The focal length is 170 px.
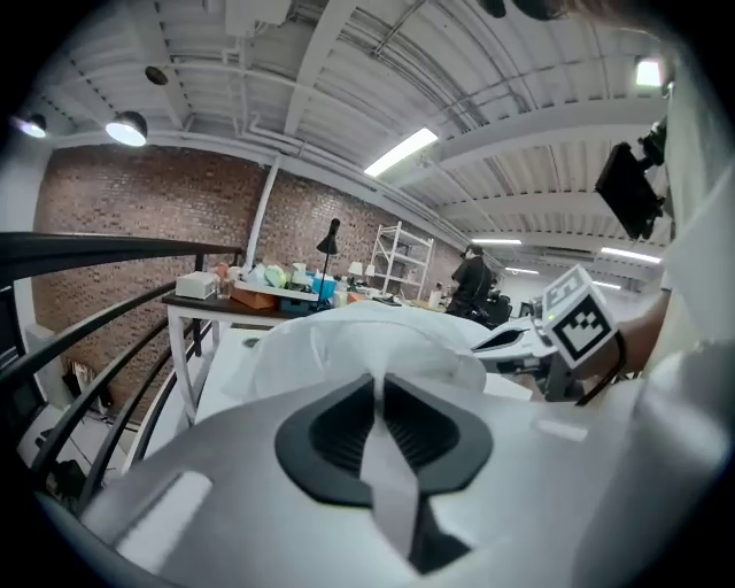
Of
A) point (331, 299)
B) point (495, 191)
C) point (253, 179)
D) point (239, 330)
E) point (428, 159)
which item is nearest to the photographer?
point (239, 330)

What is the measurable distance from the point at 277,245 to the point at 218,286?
206.8 centimetres

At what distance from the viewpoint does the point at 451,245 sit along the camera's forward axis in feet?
15.259

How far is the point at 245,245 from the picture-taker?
227.5cm

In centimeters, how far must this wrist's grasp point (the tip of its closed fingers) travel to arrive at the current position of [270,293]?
73.1

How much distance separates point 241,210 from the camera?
214.3 centimetres

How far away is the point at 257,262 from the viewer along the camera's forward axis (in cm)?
240.5

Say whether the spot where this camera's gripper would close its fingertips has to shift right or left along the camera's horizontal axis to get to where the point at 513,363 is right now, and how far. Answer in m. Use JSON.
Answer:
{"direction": "right", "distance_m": 0.159}

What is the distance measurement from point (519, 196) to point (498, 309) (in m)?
2.189

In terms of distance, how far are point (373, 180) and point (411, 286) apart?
8.189ft

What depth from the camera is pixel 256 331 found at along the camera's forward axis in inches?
18.77

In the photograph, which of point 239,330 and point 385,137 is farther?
point 385,137

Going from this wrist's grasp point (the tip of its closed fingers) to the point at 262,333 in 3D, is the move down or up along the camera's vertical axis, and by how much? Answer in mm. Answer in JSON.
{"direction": "down", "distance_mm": 82}

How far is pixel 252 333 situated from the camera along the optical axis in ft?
1.497

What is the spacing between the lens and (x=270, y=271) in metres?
0.728

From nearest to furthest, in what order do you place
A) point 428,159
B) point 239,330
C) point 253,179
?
point 239,330 → point 428,159 → point 253,179

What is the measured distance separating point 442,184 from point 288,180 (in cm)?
272.6

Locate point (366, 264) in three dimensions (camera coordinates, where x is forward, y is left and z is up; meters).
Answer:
(3.427, 0.094, 0.497)

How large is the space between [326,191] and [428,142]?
1.968 metres

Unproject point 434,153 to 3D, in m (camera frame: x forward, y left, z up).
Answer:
(1.964, -0.869, 1.886)

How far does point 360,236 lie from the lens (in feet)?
10.617

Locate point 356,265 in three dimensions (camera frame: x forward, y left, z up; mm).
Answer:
(2505, 219, 347)

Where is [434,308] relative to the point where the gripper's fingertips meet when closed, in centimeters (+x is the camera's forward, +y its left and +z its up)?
(215.6, -84.3, -20.0)

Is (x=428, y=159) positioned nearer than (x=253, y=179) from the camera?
Yes

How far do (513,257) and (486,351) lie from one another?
6.233 m

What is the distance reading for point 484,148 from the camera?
4.528ft
